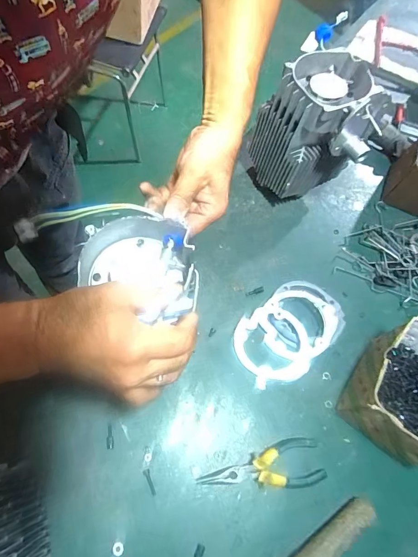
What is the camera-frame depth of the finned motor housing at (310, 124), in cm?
55.1
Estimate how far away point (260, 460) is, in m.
0.430
